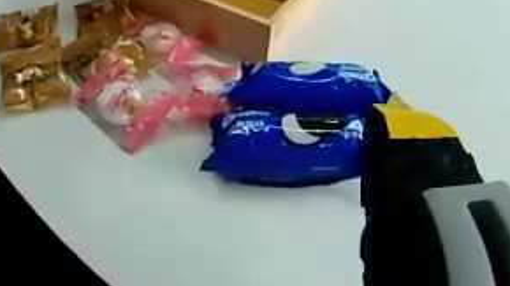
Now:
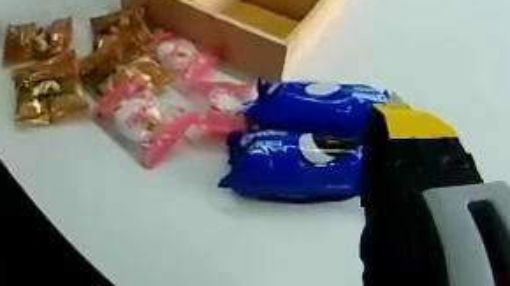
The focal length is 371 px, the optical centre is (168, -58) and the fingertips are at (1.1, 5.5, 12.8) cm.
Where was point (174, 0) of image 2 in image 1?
out of view
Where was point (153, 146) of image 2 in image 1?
[135, 129]
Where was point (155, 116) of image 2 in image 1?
[136, 99]
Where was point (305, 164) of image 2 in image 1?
[288, 144]
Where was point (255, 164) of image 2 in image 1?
[237, 145]
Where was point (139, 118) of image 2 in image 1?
[121, 101]
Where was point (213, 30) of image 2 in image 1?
[197, 13]
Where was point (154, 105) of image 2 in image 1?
[136, 88]
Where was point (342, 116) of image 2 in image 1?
[327, 96]
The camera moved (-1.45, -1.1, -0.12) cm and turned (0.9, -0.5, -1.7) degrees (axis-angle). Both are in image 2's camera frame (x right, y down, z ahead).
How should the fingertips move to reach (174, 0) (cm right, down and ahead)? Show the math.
In image 1: out of view, so can't triangulate
Estimated depth ≈ 35.2 cm
Right of the camera = (x − centre x) × depth ÷ focal length = (174 − 168) × 35.2 ÷ 371 = 0.6 cm
Down from the camera = (y − centre y) × depth ÷ focal length = (0 − (-58)) × 35.2 ÷ 371 = 5.5 cm
From the fingertips = (right, down, depth) − fingertips = (0.6, 5.5, 35.2) − (1.1, 5.5, 12.8) = (-0.5, 0.0, 22.4) cm
Between the fingers? no
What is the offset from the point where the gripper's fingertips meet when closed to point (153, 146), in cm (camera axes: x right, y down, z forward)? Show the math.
In image 1: (135, 129)
Lens distortion: too large to triangulate
Estimated depth ≈ 23.2 cm
Right of the camera ≈ -1.0 cm
Down from the camera ≈ 14.4 cm
From the fingertips = (right, down, depth) − fingertips = (-1.0, 14.4, 23.2) − (1.1, 5.5, 12.8) = (-2.1, 8.9, 10.4) cm
Between the fingers? no
